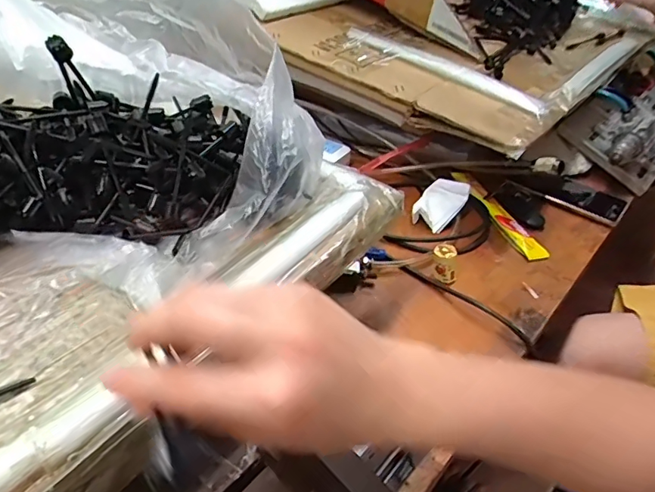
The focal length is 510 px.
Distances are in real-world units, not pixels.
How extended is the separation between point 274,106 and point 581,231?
51.5 cm

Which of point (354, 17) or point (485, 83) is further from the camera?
point (354, 17)

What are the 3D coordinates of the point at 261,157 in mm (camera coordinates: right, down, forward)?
(-46, -62, 359)

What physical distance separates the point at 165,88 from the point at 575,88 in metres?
0.604

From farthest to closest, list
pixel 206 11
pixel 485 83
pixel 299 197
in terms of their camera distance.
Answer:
pixel 485 83
pixel 206 11
pixel 299 197

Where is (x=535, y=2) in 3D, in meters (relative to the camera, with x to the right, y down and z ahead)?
(0.366, -0.429, 0.902)

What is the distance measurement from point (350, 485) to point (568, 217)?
571 mm

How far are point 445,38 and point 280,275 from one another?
2.049ft

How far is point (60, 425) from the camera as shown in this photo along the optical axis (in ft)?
0.832

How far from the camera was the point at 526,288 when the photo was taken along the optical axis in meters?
0.593

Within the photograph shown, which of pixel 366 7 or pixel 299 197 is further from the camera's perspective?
pixel 366 7

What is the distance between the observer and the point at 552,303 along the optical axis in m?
0.581

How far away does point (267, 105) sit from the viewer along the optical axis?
1.203 ft

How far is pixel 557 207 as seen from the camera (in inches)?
28.86

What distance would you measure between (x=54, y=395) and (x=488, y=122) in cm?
56.7

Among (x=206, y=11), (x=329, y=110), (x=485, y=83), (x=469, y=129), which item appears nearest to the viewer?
(x=206, y=11)

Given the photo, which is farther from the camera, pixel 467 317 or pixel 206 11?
pixel 467 317

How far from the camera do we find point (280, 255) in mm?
374

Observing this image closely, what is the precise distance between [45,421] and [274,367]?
5.46 inches

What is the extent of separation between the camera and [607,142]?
0.803m

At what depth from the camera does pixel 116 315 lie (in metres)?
0.338

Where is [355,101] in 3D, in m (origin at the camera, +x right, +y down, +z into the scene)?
(0.043, -0.220, 0.778)

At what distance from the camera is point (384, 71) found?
2.471ft
